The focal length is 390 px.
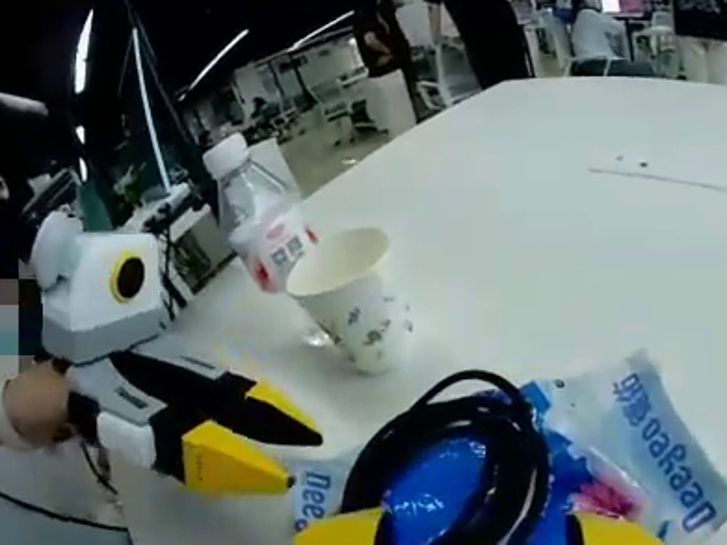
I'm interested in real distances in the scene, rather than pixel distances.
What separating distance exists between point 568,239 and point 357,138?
446.0 cm

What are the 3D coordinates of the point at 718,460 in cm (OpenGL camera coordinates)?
(16.2, -8.3, -11.0)

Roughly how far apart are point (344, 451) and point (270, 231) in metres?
0.153

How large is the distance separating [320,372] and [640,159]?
1.358 feet

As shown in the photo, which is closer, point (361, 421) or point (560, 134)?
point (361, 421)

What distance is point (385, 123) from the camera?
159.56 inches

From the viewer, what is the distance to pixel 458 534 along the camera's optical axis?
0.118 meters

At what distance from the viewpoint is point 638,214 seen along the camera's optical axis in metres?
0.283

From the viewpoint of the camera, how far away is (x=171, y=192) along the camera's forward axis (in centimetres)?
47.9

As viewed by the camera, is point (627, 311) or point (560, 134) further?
point (560, 134)

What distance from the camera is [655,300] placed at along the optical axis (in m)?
0.205

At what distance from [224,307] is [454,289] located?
0.312 metres

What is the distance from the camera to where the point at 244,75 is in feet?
16.534

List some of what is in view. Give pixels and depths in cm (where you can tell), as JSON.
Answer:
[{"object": "packet", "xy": [642, 439], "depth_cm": 13.2}, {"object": "paper cup", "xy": [352, 296], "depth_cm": 22.4}, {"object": "thin flat strip", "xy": [716, 188], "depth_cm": 26.7}, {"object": "cable", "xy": [465, 477]}, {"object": "bottle", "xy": [264, 225], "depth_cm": 27.0}]

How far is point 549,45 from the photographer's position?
3.058 meters

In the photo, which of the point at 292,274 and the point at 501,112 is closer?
the point at 292,274

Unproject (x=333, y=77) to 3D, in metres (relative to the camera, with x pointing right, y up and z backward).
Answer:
(-0.549, 2.614, -4.842)

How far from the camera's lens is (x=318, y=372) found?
0.298m
